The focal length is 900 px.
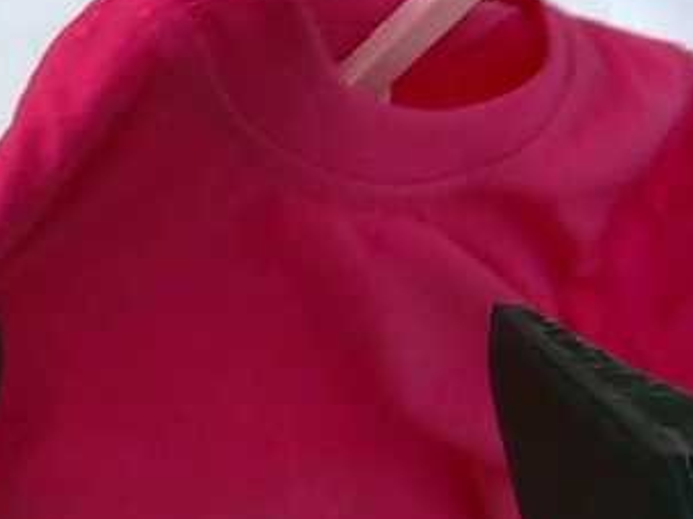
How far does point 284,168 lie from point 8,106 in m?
0.58

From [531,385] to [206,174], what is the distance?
0.222 feet

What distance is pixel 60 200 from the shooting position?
0.14 metres

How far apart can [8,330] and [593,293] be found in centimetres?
31.0

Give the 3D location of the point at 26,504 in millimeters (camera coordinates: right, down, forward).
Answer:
(-60, 46, 164)

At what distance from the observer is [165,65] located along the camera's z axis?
0.454 ft

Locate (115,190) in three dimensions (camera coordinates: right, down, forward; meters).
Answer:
(-0.039, -0.012, 0.148)

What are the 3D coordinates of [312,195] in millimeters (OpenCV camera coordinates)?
(-7, -13, 181)

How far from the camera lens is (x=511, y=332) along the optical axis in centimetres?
13.9

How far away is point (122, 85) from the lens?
0.446 ft

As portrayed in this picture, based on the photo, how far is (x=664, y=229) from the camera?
1.354 ft

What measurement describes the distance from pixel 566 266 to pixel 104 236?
274 millimetres

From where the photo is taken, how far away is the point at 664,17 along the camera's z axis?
0.46m

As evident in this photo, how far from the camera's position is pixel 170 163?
15.2 centimetres

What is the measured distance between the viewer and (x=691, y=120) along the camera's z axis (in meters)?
0.41

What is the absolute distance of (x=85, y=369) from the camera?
0.17m

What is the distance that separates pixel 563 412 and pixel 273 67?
76 mm
